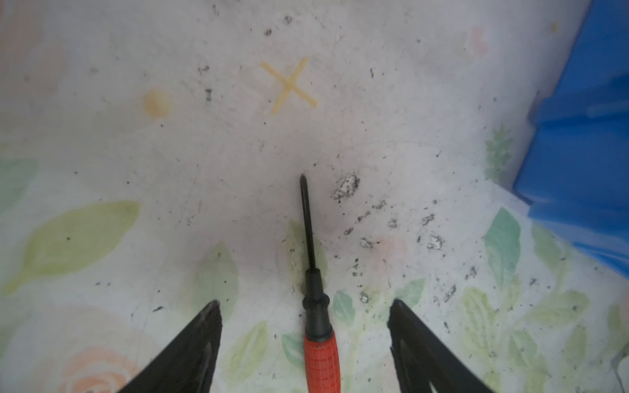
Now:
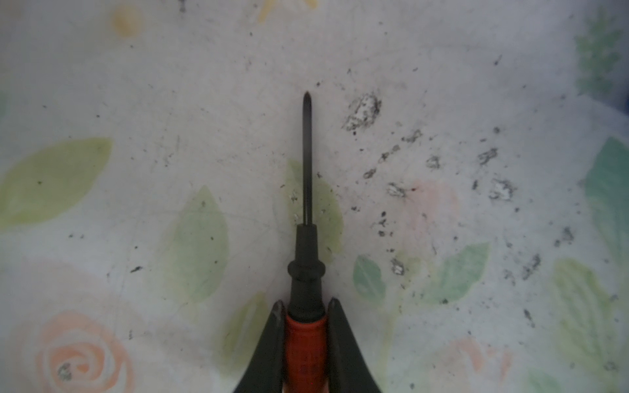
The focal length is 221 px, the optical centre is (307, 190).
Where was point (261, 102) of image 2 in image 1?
[270, 176]
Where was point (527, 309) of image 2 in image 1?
[446, 321]
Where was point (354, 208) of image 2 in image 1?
[336, 256]
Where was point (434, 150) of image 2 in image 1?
[393, 215]
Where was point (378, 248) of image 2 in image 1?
[351, 284]
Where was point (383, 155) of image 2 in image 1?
[359, 218]
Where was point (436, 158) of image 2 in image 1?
[395, 220]
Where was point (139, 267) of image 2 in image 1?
[160, 307]
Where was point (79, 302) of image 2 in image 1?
[103, 338]
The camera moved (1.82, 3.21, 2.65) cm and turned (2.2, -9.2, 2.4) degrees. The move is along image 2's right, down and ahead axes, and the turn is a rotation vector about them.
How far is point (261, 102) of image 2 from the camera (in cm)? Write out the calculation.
Same point in image 1: (270, 176)
Lens distortion: small
With the camera's turn undone = (270, 176) rotated by (-2.2, 9.2, -2.4) degrees = (305, 185)
Shift in y = 185 - 102 = 83 px
Pixels from centre = 185 - 190 = -5 px
Depth = (focal length * move down - pixels from centre * move ahead) / shift = (221 * 3.21 - (-5) * 2.65) / 83 = (709.41 - (-13.25)) / 83 = 722.66 / 83 = 8.7 cm
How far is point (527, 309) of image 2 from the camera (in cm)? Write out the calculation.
Same point in image 1: (446, 321)
Lens distortion: small, but non-square pixels can throw off triangulation
Depth: about 10.1 cm
